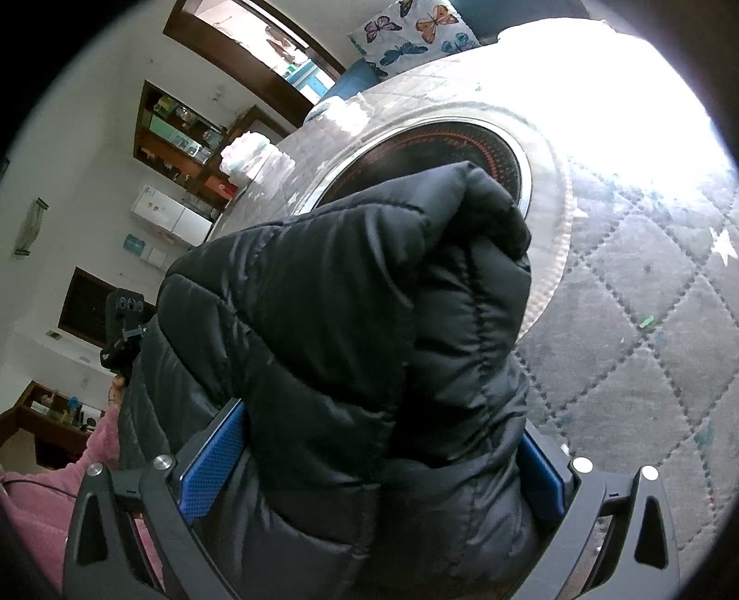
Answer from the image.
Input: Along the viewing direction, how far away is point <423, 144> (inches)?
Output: 9.1
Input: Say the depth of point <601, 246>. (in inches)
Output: 4.4
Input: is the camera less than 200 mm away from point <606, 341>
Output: yes
